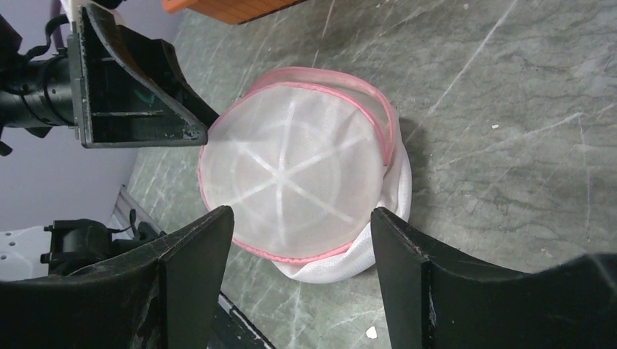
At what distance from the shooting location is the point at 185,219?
499mm

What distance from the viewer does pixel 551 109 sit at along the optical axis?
0.655ft

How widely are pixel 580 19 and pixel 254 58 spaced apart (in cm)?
37.4

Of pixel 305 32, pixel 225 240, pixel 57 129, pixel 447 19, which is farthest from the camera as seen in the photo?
pixel 57 129

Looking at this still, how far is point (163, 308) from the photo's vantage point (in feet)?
0.26

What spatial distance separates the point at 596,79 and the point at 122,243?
1.906ft

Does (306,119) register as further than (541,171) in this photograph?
Yes

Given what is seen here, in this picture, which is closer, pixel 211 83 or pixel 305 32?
pixel 305 32

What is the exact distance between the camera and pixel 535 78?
0.21m

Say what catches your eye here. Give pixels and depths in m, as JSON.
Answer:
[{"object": "bag", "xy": [292, 174], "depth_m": 0.241}]

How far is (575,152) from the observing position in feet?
0.61

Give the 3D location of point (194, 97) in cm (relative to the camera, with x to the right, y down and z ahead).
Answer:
(-10.9, -6.9, 28.6)

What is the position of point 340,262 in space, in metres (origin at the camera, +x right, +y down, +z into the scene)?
(0.020, 0.068, 0.240)

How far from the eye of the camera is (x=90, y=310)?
55 millimetres

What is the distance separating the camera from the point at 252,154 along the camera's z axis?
25.5cm

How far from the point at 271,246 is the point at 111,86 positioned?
169 mm

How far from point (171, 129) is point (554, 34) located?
0.27 metres

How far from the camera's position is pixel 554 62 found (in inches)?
8.05
